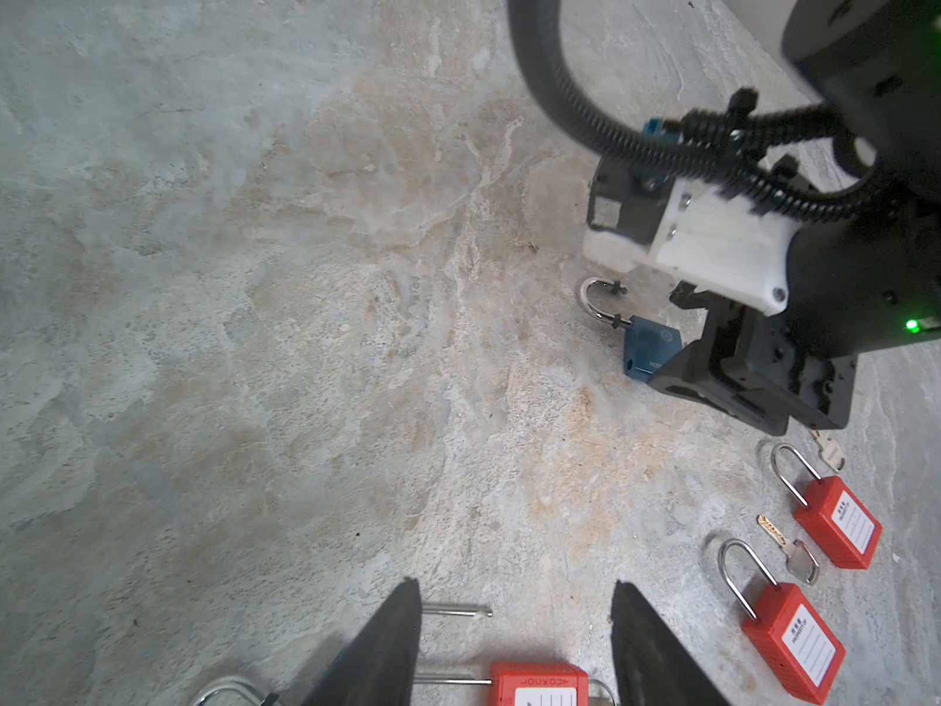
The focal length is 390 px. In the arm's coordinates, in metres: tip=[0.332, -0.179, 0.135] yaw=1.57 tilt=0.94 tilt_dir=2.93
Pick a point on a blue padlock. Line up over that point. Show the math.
Blue padlock: pixel (654, 344)
Where the gripper would land: (443, 589)
Error right in the image ~ 0.138 m
Error up in the image ~ 0.144 m
Image right, in the arm's axes = (cos(yaw), sin(yaw)) = (cos(1.57), sin(1.57)) = (0.001, 1.000)
Image up, in the arm's axes = (-sin(yaw), cos(yaw)) = (-1.000, 0.001)
Move = error right * image right + error up * image up = 0.138 * (0.001, 1.000) + 0.144 * (-1.000, 0.001) = (-0.144, 0.138) m
Target = tip + move = (0.332, -0.179) + (-0.144, 0.138) = (0.188, -0.041) m
Length of the move = sqrt((-0.144)**2 + 0.138**2) = 0.199 m
Lined up to begin with (within 0.02 m)? 0.199 >= 0.02, so no
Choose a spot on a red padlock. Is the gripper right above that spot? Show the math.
Red padlock: pixel (835, 516)
Where the gripper would land: (443, 589)
Error right in the image ~ 0.264 m
Error up in the image ~ 0.037 m
Image right, in the arm's axes = (cos(yaw), sin(yaw)) = (cos(1.57), sin(1.57)) = (0.001, 1.000)
Image up, in the arm's axes = (-sin(yaw), cos(yaw)) = (-1.000, 0.001)
Move = error right * image right + error up * image up = 0.264 * (0.001, 1.000) + 0.037 * (-1.000, 0.001) = (-0.037, 0.264) m
Target = tip + move = (0.332, -0.179) + (-0.037, 0.264) = (0.295, 0.085) m
Length of the move = sqrt((-0.037)**2 + 0.264**2) = 0.267 m
Lined up (within 0.02 m)? 0.267 >= 0.02, so no
